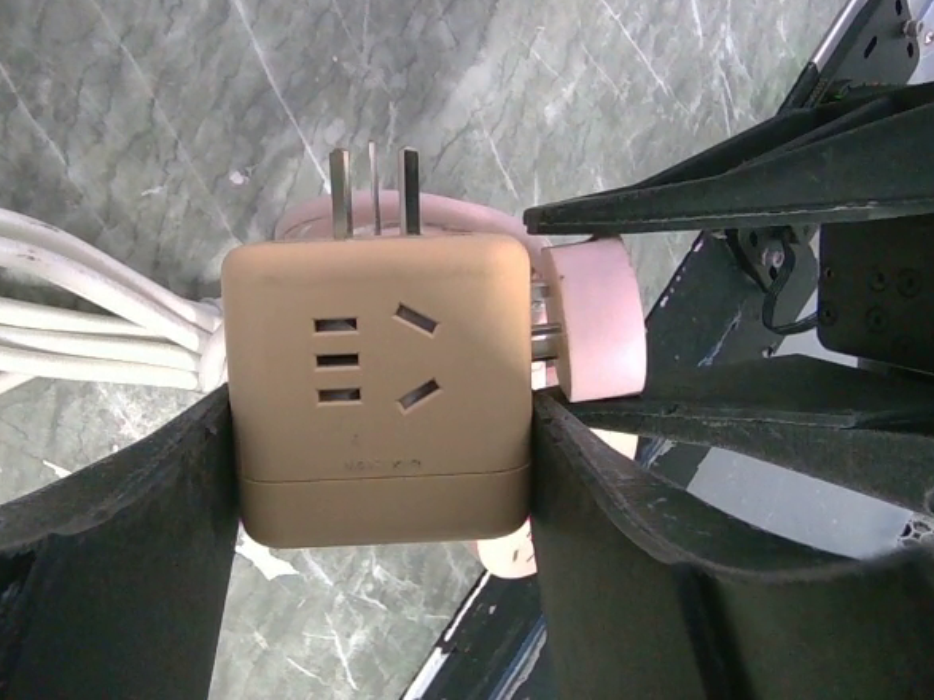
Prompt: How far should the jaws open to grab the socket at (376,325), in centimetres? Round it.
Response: 5

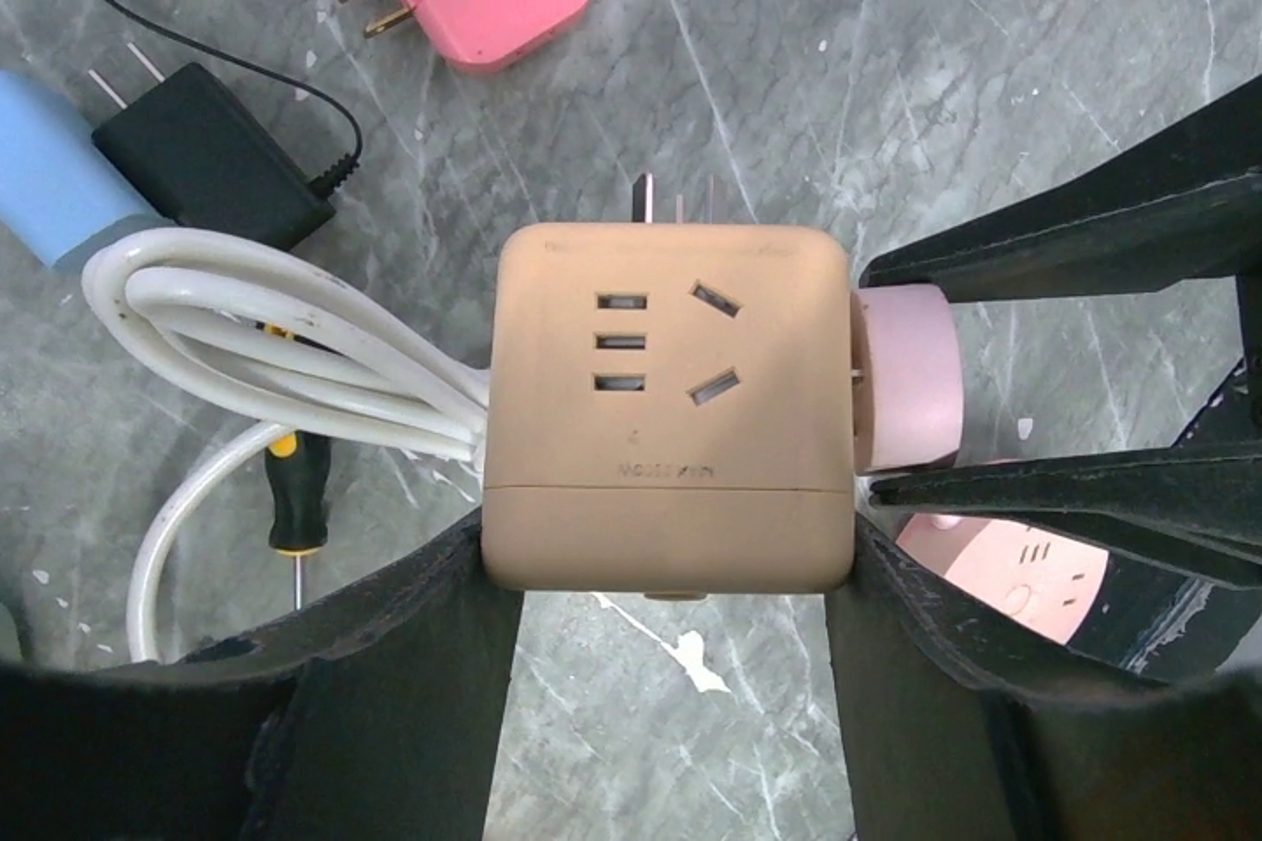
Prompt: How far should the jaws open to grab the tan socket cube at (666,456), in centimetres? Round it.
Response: 5

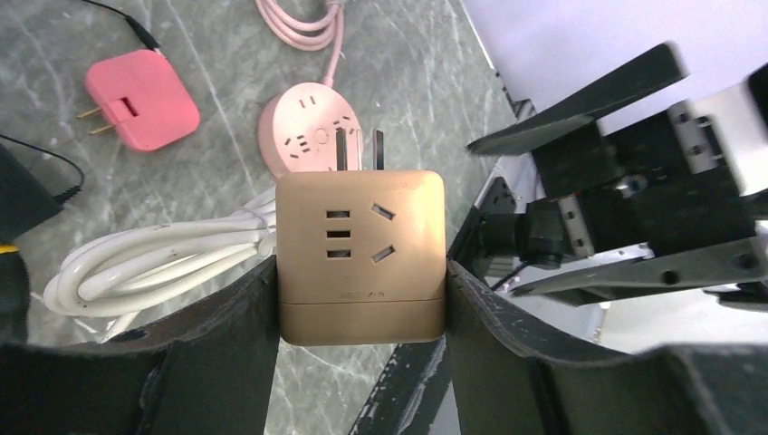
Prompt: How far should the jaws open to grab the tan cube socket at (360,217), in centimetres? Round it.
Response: 5

